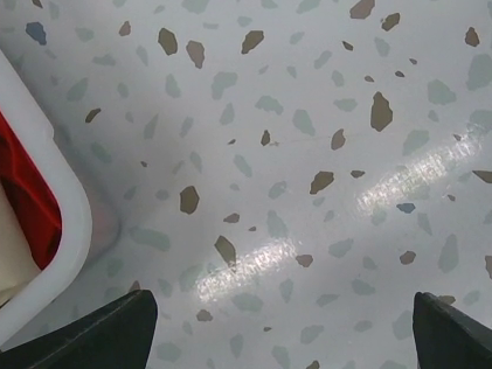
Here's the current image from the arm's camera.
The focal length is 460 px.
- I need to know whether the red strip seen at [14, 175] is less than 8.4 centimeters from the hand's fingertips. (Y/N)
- N
